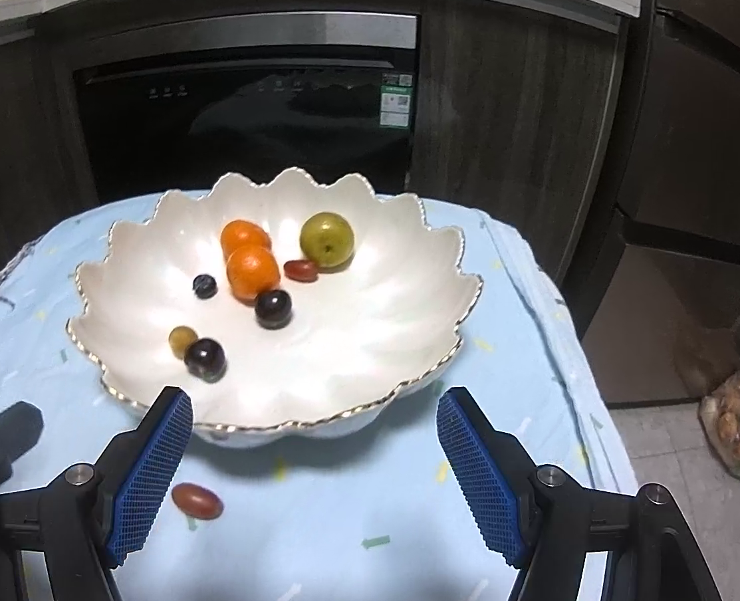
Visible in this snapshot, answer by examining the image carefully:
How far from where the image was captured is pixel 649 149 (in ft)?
1.558

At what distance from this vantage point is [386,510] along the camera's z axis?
207 millimetres

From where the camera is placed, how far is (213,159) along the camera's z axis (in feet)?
2.019

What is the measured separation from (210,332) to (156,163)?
0.488 meters

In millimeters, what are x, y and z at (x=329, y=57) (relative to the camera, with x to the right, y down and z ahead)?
(-49, -347, 511)

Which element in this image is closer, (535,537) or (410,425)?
(535,537)

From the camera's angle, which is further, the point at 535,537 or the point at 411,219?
the point at 411,219

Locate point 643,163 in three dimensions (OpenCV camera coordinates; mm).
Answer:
(422, -194, 494)

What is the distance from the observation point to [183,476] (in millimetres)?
209

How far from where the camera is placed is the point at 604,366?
729 mm

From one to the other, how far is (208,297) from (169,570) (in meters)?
0.220

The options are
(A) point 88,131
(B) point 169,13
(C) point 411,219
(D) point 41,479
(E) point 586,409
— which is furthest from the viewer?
(A) point 88,131

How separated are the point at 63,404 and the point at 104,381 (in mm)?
104

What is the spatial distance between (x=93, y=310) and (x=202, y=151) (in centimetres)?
46.2

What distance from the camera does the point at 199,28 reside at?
0.467 m

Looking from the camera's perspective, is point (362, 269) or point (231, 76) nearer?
point (362, 269)

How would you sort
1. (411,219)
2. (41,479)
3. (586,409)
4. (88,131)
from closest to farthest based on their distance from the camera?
1. (41,479)
2. (586,409)
3. (411,219)
4. (88,131)

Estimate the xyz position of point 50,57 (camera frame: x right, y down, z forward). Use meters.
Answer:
(-0.551, -0.431, 0.459)

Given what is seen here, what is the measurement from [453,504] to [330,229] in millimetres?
231

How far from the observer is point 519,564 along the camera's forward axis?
0.212 feet

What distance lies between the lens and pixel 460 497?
0.214 meters

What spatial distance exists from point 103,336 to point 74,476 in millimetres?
200

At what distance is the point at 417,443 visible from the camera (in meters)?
0.242
